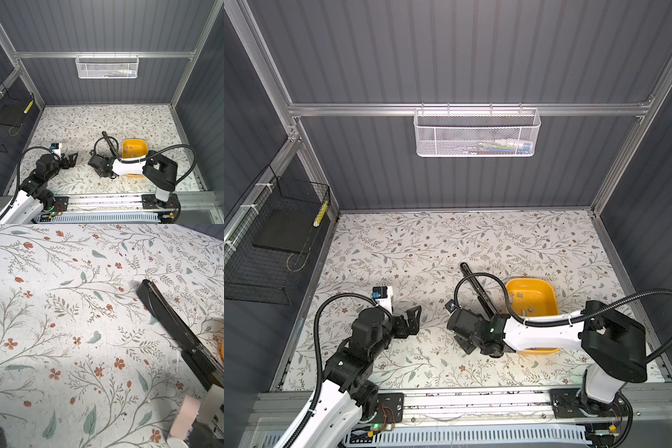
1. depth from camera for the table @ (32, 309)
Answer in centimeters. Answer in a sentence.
It's roughly 24.7 centimeters from the lens.
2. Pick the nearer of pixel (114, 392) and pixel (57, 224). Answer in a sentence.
That's pixel (114, 392).
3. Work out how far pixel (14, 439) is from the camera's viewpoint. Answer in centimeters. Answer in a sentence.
The depth is 17.6 centimeters.
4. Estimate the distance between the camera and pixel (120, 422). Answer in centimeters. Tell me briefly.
Approximately 23.2 centimeters.
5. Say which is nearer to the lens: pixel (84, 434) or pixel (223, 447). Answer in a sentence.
Pixel (223, 447) is closer to the camera.
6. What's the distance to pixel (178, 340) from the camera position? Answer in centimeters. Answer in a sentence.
Pixel (178, 340) sits about 34.8 centimeters away.
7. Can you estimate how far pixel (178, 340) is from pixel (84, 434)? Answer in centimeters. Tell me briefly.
Roughly 22.6 centimeters.
